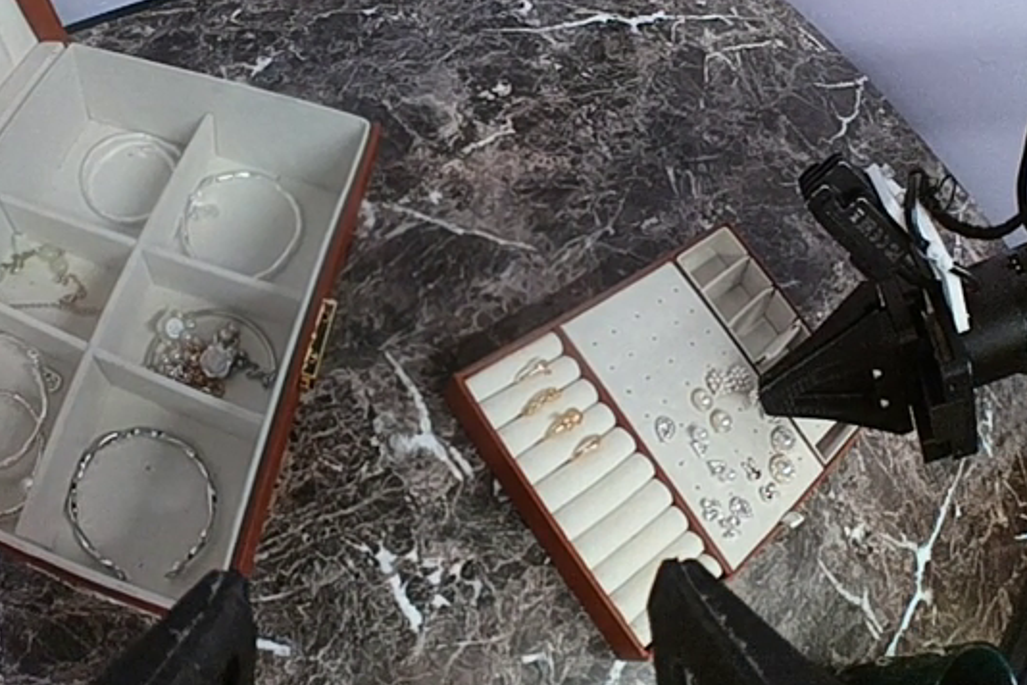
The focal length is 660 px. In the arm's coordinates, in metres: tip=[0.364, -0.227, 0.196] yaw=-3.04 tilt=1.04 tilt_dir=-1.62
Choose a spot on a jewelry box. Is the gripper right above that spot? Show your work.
Jewelry box: at (620, 424)
Going straight down, the gripper lands at: (342, 630)
Offset right in the picture ≈ 0.124 m
Offset up in the picture ≈ 0.093 m
Picture right, in the arm's axes = (cos(yaw), sin(yaw)) = (cos(-3.04), sin(-3.04)) = (-0.995, -0.101)
Picture up, in the arm's axes = (-sin(yaw), cos(yaw)) = (0.101, -0.995)
Move = offset right · picture right + offset up · picture up = 0.124 · (-0.995, -0.101) + 0.093 · (0.101, -0.995) = (-0.114, -0.105) m
Target = tip + move = (0.364, -0.227) + (-0.114, -0.105) = (0.250, -0.332) m
Length of the move = √((-0.114)² + (-0.105)²) = 0.155 m
Lined up (within 0.02 m)? 0.155 ≥ 0.02, so no
